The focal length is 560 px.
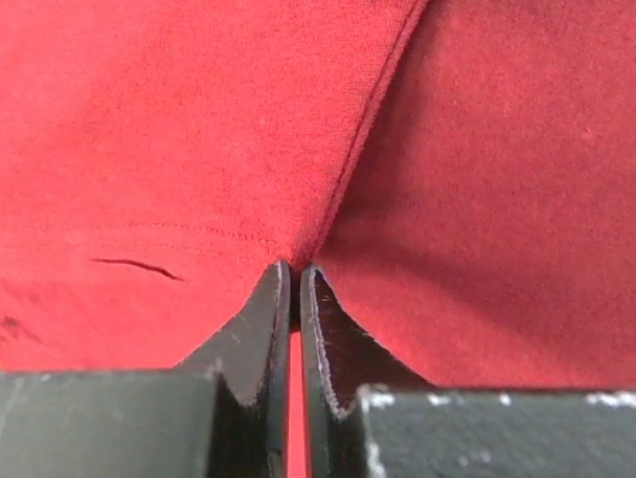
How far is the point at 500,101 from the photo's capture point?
131 mm

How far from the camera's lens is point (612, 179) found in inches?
5.00

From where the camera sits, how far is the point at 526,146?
0.133 metres

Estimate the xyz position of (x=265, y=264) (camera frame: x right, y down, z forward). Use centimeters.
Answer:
(-1.5, 0.7, 15.6)

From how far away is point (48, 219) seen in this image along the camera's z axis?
0.178 meters

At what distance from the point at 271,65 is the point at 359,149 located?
0.031 m

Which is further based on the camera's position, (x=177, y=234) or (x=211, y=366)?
(x=177, y=234)

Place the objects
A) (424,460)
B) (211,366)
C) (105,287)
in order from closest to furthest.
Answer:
(424,460)
(211,366)
(105,287)

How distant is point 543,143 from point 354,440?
111mm

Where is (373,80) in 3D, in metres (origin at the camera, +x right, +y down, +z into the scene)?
(0.013, -0.038, 0.134)

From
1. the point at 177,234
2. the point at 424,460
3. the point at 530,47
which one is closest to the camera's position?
the point at 424,460

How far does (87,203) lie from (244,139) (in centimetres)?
6.0

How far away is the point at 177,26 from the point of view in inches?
5.68

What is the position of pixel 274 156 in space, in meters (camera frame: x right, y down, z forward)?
(-0.012, -0.022, 0.147)

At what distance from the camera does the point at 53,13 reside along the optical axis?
0.157 m

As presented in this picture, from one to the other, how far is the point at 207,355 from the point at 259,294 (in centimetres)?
3.4

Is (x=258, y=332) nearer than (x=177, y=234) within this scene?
Yes

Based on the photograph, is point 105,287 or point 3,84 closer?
point 3,84

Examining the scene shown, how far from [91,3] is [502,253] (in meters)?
0.132

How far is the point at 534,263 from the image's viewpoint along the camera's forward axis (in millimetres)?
144

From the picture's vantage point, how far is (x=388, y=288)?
168 mm

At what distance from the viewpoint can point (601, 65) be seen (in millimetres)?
118
